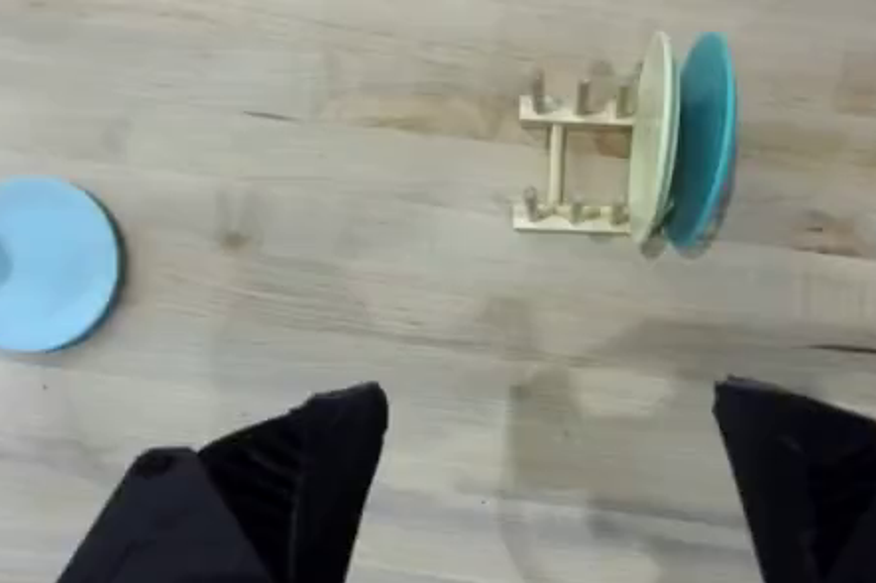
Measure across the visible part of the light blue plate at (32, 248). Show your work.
True size ≈ 11.3 cm
Edges: (33, 177), (33, 349)
Size in pixels = 349 - 177 = 172 px
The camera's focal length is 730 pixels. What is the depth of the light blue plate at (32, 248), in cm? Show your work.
Distance = focal length * true size / size in pixels = 730 * 11.3 / 172 = 48.0 cm
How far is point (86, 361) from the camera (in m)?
0.47
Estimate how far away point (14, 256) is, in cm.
47.3
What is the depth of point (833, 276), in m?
0.46
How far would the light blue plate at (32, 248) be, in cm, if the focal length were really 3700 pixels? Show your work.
Distance = focal length * true size / size in pixels = 3700 * 11.3 / 172 = 243.1 cm
